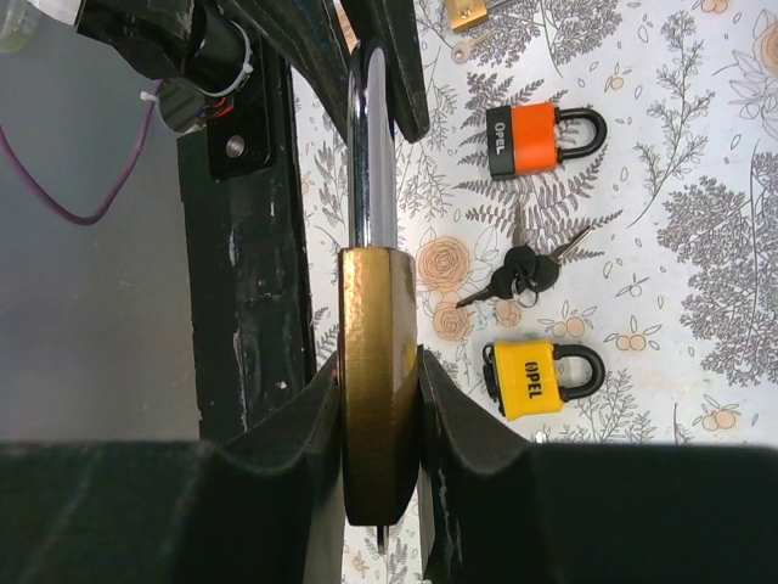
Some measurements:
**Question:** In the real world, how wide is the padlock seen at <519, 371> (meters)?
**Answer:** Approx. 0.044 meters.

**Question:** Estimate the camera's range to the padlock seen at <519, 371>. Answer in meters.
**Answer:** Approx. 0.292 meters.

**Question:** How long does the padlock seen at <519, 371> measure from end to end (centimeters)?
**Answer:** Approx. 7.2 centimeters.

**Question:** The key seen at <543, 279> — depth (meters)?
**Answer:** Approx. 0.310 meters.

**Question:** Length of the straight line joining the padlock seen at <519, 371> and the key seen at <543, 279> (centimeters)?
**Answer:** Approx. 6.3 centimeters.

